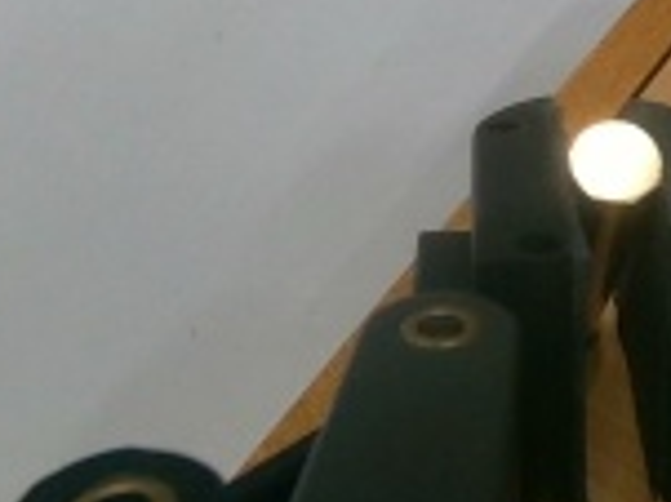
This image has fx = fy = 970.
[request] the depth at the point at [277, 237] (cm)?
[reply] 15cm
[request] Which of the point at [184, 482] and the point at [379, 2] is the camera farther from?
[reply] the point at [379, 2]
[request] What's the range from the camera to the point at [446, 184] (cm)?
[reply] 15cm
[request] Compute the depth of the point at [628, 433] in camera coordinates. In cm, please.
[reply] 12cm
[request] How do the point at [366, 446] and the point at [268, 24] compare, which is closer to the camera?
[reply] the point at [366, 446]
